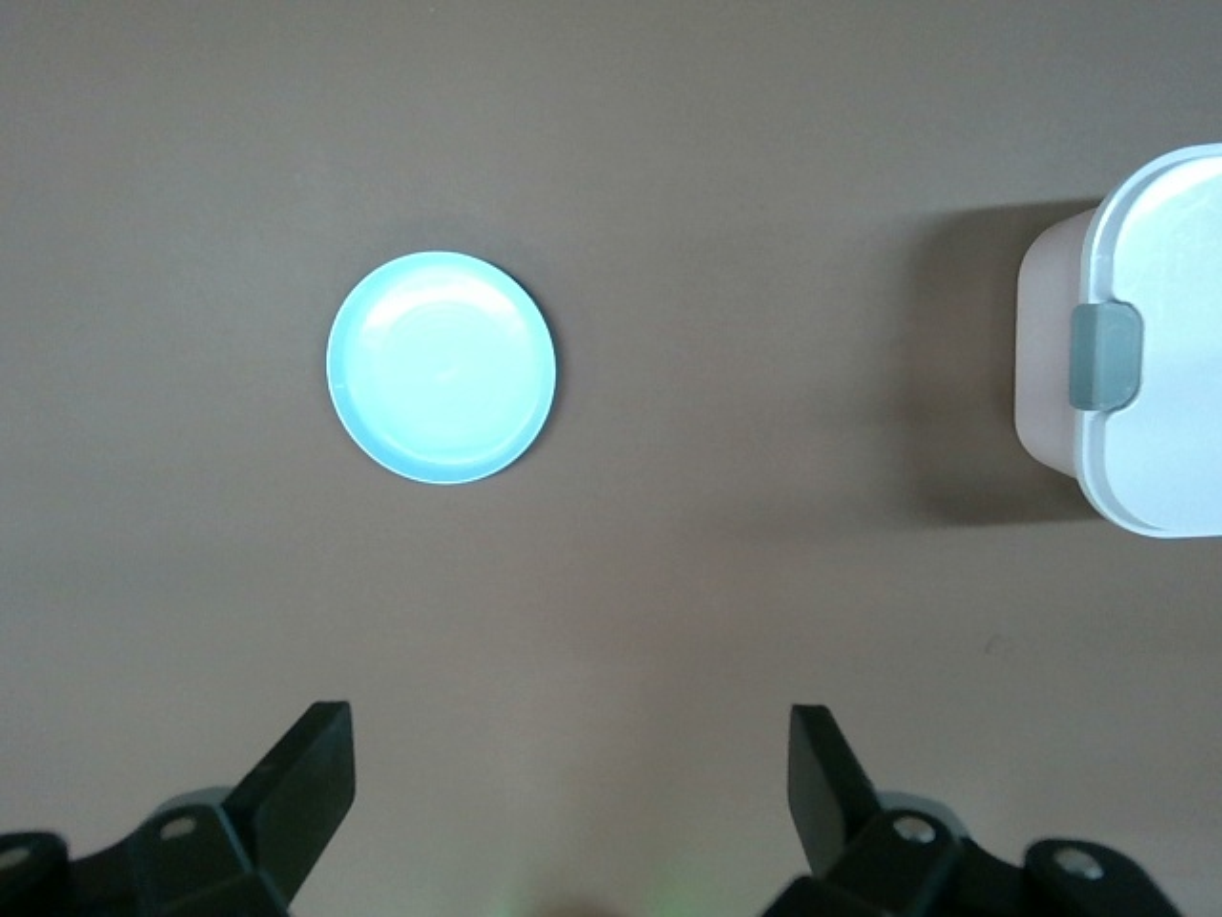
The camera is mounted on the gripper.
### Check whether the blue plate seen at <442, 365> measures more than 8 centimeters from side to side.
yes

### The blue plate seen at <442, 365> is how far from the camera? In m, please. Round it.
0.60 meters

